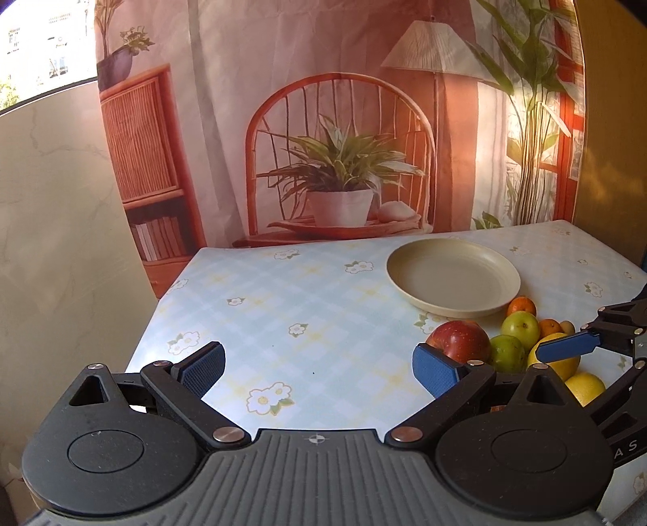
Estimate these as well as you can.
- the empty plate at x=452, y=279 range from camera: 403 millimeters.
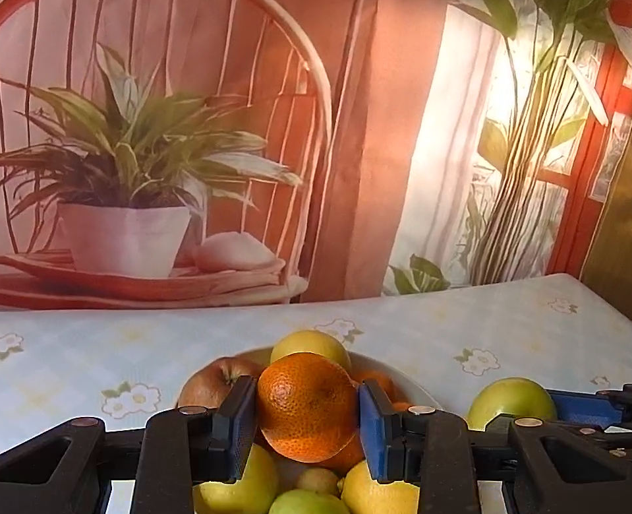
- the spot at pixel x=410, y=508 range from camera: 227 millimeters.
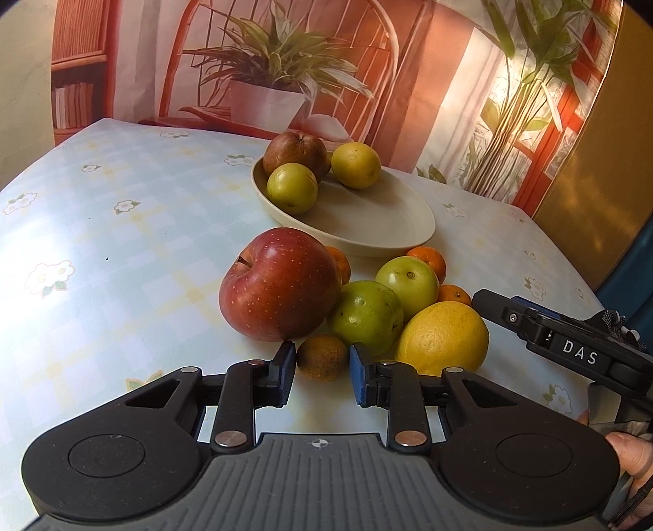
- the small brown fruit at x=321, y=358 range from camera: 146 millimeters.
